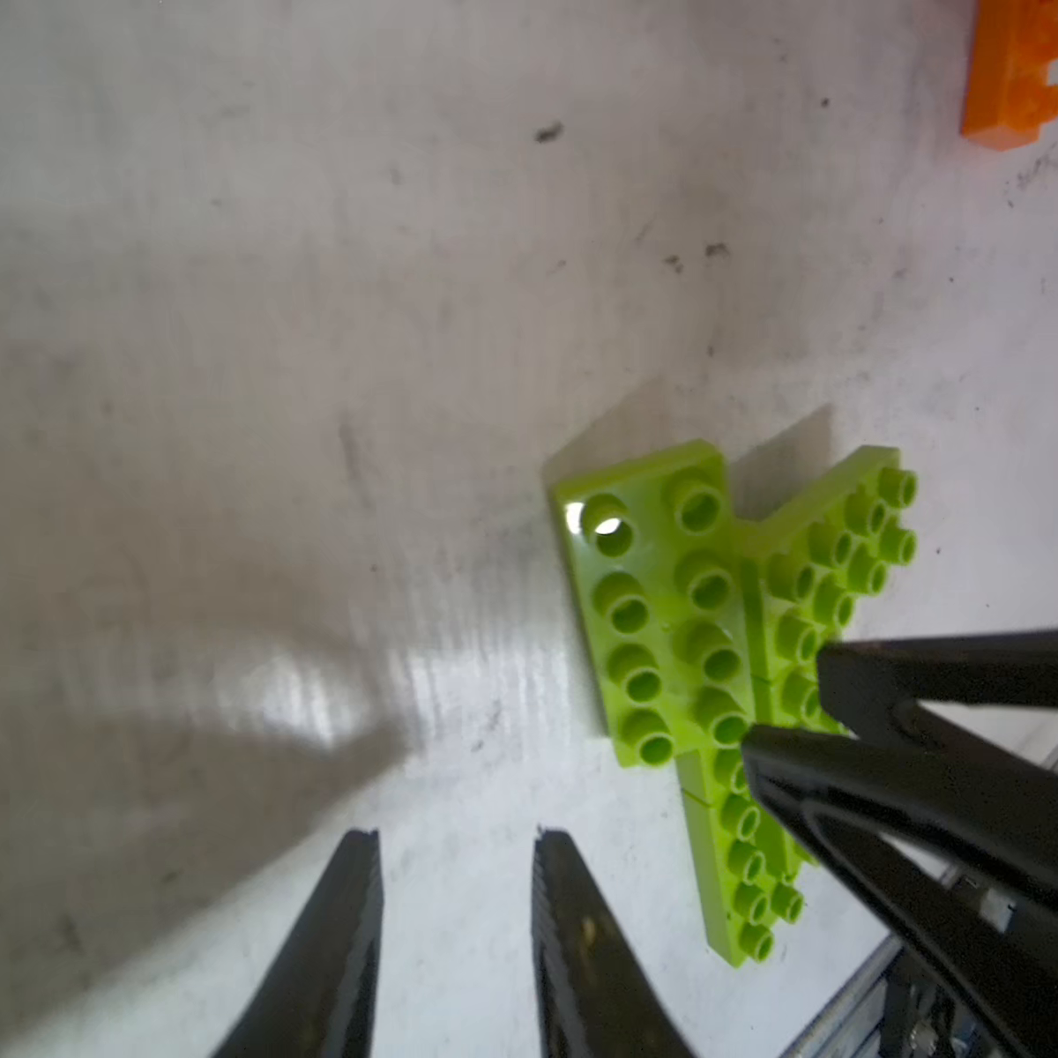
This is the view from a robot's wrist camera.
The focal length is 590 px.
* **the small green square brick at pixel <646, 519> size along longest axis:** 7 centimetres
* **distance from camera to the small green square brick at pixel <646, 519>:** 12 centimetres
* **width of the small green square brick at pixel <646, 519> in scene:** 3 centimetres
